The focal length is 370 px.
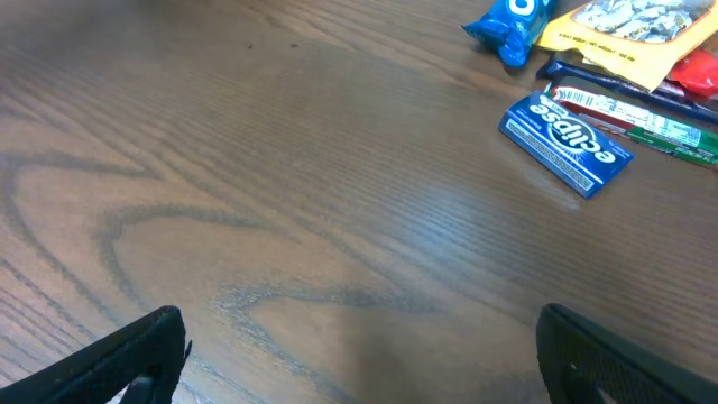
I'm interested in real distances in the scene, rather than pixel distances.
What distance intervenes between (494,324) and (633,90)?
0.21 m

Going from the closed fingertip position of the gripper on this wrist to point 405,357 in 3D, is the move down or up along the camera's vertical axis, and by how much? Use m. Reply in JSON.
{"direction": "down", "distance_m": 0.043}

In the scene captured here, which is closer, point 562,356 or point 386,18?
point 562,356

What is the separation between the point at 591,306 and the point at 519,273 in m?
0.04

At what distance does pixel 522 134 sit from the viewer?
0.24m

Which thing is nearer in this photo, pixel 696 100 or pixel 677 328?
pixel 677 328

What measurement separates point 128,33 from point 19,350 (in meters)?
0.27

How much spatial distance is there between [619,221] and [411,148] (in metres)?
0.14

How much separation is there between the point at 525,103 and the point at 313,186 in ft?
0.51

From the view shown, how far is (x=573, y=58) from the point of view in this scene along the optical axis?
28.5 centimetres

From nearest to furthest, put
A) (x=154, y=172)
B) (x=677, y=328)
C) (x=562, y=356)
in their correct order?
(x=562, y=356)
(x=677, y=328)
(x=154, y=172)

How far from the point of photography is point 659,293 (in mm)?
201

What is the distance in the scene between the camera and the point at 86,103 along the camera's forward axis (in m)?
0.27

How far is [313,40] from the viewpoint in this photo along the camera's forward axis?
32.0 centimetres

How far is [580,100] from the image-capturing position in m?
0.26

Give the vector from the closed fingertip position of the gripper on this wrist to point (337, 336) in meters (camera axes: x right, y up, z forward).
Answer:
(-0.009, -0.034, 0.090)

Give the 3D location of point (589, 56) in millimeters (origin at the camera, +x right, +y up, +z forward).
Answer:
(181, 111, 279)

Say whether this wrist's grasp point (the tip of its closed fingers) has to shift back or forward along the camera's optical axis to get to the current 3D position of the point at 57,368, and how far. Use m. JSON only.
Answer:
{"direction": "back", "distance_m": 0.031}

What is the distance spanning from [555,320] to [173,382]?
0.312 feet

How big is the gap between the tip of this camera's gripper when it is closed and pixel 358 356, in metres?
0.10

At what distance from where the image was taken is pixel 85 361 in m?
0.07

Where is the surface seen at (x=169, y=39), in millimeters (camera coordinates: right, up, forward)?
(-163, 141, 318)

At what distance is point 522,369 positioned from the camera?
0.584 feet

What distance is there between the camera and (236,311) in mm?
191

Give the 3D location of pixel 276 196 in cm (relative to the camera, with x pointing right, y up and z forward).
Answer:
(-5.0, 0.2, 23.0)

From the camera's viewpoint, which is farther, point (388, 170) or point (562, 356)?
point (388, 170)

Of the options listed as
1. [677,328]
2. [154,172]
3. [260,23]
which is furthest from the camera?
[260,23]
